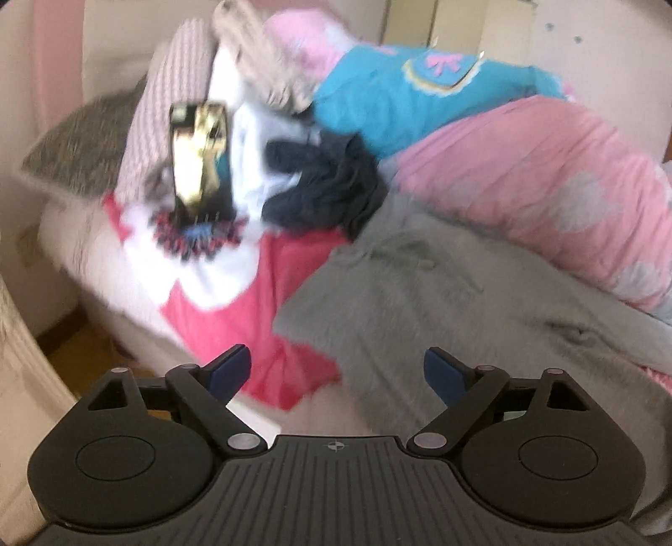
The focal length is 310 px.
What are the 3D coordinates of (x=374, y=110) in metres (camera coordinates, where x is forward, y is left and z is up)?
(0.444, -0.056, 0.262)

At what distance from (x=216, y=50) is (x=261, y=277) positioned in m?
0.350

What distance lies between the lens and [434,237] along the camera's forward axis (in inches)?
14.49

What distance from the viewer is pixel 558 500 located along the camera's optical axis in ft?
0.114

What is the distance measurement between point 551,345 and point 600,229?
0.274 meters

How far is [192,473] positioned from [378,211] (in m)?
0.404

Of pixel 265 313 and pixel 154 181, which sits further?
pixel 154 181

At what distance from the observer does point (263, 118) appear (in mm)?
371

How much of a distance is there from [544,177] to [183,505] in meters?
0.510

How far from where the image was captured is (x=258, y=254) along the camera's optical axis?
0.313 metres

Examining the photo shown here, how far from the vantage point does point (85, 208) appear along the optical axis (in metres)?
0.326

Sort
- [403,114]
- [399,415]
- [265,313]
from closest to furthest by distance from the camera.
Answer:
[399,415]
[265,313]
[403,114]

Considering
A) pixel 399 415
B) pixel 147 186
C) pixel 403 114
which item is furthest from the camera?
pixel 403 114

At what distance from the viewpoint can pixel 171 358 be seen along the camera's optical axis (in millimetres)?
441

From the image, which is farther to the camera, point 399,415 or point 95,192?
point 95,192

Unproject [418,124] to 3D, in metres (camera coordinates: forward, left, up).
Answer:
(0.420, -0.120, 0.228)

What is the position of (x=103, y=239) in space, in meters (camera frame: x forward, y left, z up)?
(0.308, 0.298, 0.046)

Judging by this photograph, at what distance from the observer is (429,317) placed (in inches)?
10.72

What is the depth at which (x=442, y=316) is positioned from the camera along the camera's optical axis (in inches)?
10.92

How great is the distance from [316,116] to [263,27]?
0.643ft

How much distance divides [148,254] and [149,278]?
0.087ft

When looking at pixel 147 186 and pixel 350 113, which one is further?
pixel 350 113

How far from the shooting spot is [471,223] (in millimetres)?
454
